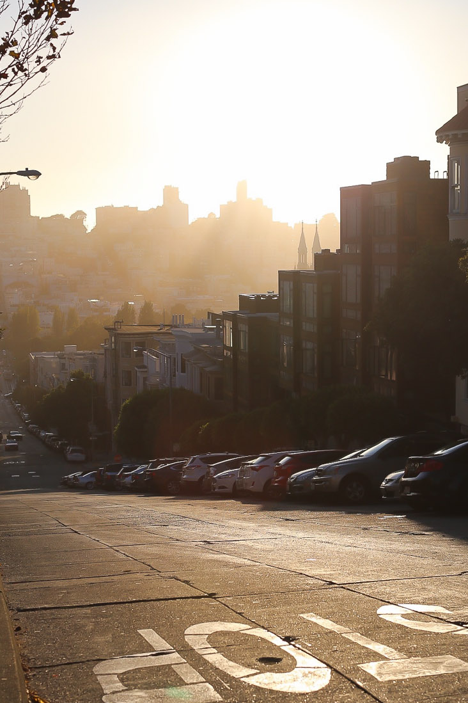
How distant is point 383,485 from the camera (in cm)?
2059

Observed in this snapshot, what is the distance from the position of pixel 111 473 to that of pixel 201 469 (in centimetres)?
1864

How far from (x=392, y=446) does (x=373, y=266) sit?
27.0 meters

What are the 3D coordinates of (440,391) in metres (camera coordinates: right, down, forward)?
(9.57, 1.87, 43.08)

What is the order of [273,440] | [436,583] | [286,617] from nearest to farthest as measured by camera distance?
1. [286,617]
2. [436,583]
3. [273,440]

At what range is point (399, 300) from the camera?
1058 inches

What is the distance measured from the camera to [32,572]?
1095cm

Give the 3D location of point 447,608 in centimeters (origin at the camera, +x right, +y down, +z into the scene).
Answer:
(177, 212, 760)

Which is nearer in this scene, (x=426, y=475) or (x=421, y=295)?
(x=426, y=475)

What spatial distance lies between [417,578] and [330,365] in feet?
143

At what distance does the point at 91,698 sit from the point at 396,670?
75.1 inches

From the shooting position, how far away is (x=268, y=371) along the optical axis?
64.0m

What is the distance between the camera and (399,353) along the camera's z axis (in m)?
28.8

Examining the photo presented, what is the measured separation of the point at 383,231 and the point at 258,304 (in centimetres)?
2266

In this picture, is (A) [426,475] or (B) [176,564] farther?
(A) [426,475]

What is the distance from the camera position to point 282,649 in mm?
6323

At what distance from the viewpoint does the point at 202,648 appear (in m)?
6.42

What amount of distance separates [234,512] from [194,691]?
1660 cm

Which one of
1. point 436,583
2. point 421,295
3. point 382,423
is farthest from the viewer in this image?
point 382,423

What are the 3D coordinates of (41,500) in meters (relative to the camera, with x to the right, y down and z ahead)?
(-7.49, 5.81, 36.26)

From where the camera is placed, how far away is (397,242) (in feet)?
148

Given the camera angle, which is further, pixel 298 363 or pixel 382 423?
pixel 298 363

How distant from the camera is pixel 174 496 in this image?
35667 mm
